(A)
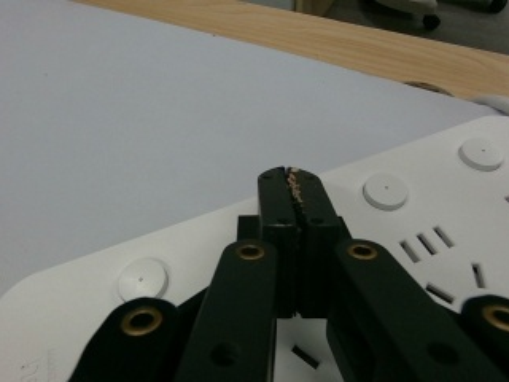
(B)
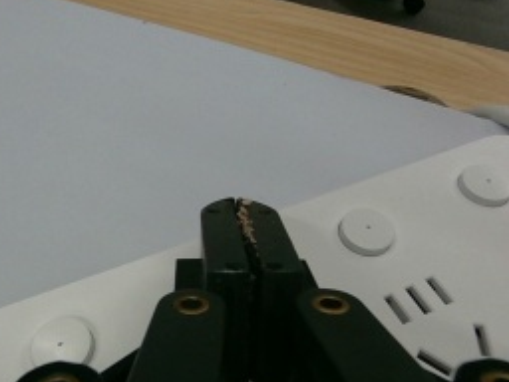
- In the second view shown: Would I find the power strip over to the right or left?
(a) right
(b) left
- a
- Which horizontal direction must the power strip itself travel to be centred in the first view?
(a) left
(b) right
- a
